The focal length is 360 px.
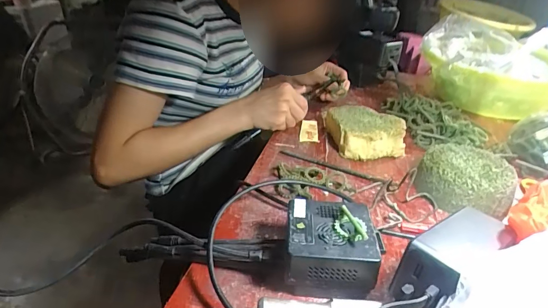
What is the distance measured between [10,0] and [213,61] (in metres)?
1.899

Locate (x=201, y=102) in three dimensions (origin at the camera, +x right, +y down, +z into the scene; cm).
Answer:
(-12.1, -8.6, 60.6)

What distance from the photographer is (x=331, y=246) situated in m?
0.302

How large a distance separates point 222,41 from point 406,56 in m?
0.637

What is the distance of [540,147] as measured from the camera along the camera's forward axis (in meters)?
0.533

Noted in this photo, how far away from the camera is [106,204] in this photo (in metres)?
1.717

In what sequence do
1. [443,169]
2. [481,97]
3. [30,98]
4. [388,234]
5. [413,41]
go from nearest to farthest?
[388,234] < [443,169] < [481,97] < [413,41] < [30,98]

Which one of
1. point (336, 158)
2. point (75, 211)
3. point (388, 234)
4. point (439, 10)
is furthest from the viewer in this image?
point (75, 211)

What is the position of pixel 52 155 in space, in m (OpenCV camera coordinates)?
(-1.168, 0.007, 1.910)

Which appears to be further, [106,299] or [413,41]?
[106,299]

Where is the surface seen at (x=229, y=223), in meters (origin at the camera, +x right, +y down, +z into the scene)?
(-0.048, 0.075, 0.392)

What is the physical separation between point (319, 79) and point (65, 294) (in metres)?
1.107

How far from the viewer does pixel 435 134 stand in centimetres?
58.5

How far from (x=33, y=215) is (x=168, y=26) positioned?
4.785ft

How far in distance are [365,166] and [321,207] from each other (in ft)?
0.626

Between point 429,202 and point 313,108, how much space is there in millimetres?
329

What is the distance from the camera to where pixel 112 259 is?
1.330 metres

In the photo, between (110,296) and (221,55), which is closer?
(221,55)

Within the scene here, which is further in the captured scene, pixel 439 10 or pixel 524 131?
pixel 439 10

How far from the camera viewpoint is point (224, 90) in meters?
0.617

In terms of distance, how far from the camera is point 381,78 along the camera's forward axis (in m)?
0.814

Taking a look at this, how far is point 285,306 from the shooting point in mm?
279

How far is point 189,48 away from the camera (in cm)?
49.4
